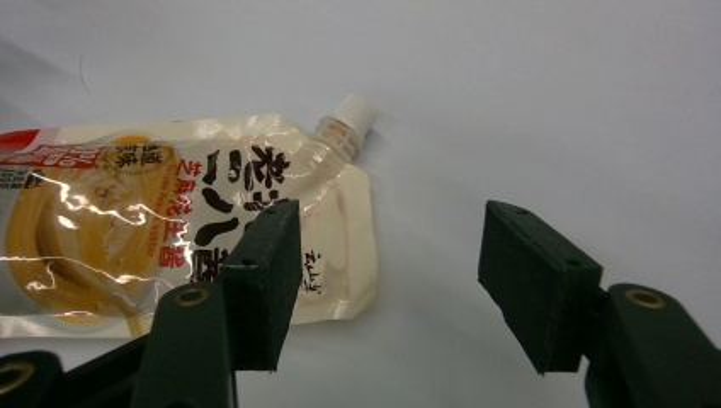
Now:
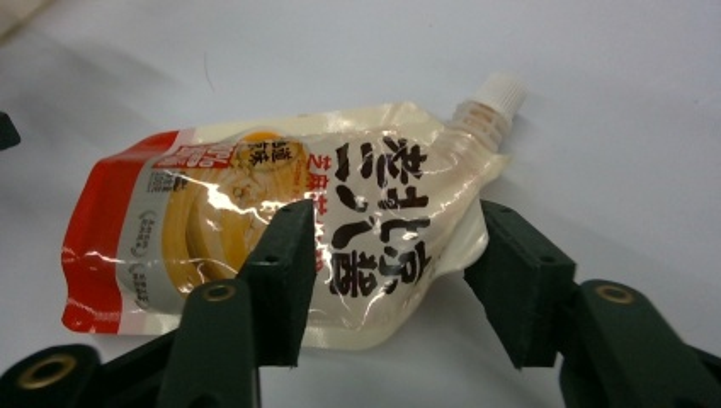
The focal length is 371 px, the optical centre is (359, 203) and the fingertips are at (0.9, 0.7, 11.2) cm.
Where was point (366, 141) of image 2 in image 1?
[235, 149]
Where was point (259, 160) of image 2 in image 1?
[127, 162]
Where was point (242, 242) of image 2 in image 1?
[101, 240]
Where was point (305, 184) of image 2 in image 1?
[172, 187]
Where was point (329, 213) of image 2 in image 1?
[193, 213]
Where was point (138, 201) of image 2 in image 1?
out of view
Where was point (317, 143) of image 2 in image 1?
[188, 149]
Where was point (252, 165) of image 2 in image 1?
[119, 167]
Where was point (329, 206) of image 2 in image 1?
[194, 207]
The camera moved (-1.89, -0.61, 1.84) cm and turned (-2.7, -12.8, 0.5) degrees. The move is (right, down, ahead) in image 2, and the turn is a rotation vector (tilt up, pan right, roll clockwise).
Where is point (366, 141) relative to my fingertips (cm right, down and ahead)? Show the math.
Match in image 1: (235, 149)
Lens distortion: small
With the camera's turn undone = (235, 149) rotated by (2.7, 12.8, -0.5) degrees = (321, 135)
Disparity in x = 321 - 366 = -45 px
Pixels from centre = 321 - 359 = -38 px
Depth = (focal length * move right - pixels from centre * move ahead) / disparity = (371 * (-1.89) - (-38) * 1.84) / (-45) = (-701.19 - (-69.92)) / (-45) = -631.27 / (-45) = 14.0 cm
Right of the camera = (x - centre x) * depth / focal length = (366 - 359) * 14.0 / 371 = 0.3 cm
Down from the camera = (y - centre y) * depth / focal length = (141 - 203) * 14.0 / 371 = -2.3 cm
Offset = (right, down, depth) - fingertips = (0.3, -2.3, 14.0) - (0.9, 0.7, 11.2) = (-0.6, -3.0, 2.8) cm
Between the fingers? no
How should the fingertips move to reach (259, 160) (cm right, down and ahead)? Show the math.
Match in image 1: (127, 162)
Lens distortion: small, but the parallax is too slight for a reliable depth
Estimated depth ≈ 13.6 cm
Right of the camera = (x - centre x) * depth / focal length = (259 - 359) * 13.6 / 371 = -3.7 cm
Down from the camera = (y - centre y) * depth / focal length = (160 - 203) * 13.6 / 371 = -1.6 cm
Offset = (right, down, depth) - fingertips = (-3.7, -1.6, 13.6) - (0.9, 0.7, 11.2) = (-4.6, -2.3, 2.4) cm
Between the fingers? no
